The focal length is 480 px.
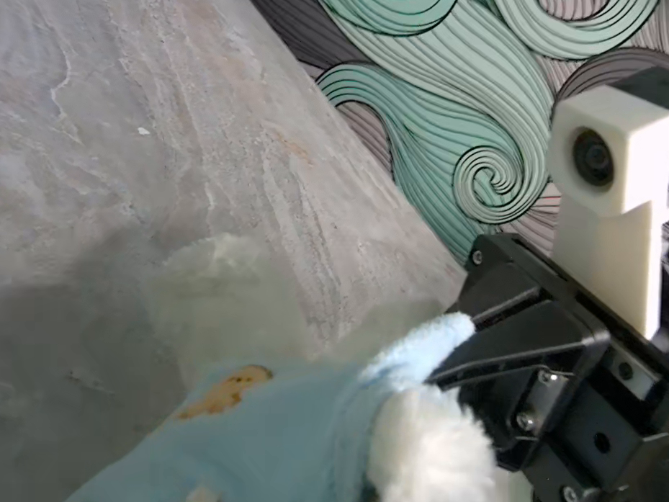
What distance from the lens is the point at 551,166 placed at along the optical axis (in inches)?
6.43

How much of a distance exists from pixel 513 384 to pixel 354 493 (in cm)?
11.3

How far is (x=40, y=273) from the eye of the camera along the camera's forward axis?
28.3 centimetres

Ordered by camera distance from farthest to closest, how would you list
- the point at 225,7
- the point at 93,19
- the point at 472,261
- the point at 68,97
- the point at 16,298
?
the point at 225,7 > the point at 93,19 > the point at 68,97 > the point at 16,298 > the point at 472,261

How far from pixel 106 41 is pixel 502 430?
16.46 inches

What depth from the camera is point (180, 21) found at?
51.9 centimetres

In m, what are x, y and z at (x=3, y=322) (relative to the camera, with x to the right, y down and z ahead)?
(-0.158, 0.032, 0.259)

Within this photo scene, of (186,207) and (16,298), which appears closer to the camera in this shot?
(16,298)

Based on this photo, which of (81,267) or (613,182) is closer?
(613,182)

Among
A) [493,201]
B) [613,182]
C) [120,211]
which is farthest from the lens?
[493,201]

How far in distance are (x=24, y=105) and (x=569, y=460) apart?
0.37 metres

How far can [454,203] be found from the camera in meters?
0.70

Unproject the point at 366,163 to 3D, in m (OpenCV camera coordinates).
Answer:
(0.043, -0.104, 0.620)

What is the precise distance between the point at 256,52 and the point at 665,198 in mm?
531

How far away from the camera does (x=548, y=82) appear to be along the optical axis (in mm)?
602

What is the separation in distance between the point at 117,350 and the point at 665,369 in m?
0.27

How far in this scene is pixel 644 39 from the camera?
1.771ft

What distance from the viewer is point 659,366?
0.534 feet

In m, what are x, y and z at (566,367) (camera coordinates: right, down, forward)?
(0.083, 0.039, 0.165)

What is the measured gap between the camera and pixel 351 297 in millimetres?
451

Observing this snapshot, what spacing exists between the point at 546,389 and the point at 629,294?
1.80 inches

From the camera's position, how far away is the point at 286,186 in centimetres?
47.9

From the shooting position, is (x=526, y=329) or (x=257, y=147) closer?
(x=526, y=329)
